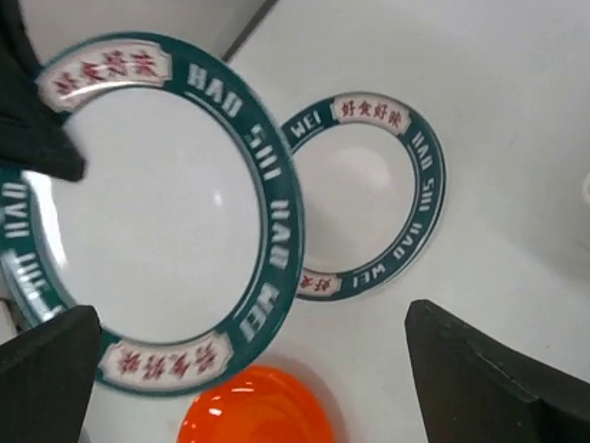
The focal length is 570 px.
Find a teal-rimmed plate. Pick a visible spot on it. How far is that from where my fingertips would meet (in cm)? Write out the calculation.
Where the fingertips would meet: pixel (252, 314), depth: about 14.9 cm
Teal-rimmed plate: pixel (178, 235), depth: about 28.8 cm
Ahead = object depth - fingertip depth = 28.8 - 14.9 = 13.9 cm
Right of the fingertips: about -4.2 cm
Down from the fingertips: about -2.2 cm
Straight-line distance = sqrt(ahead^2 + right^2 + down^2) = sqrt(13.9^2 + (-4.2)^2 + (-2.2)^2) = 14.7 cm
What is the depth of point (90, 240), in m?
0.305
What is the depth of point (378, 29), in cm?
51.1
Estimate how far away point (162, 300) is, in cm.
29.2
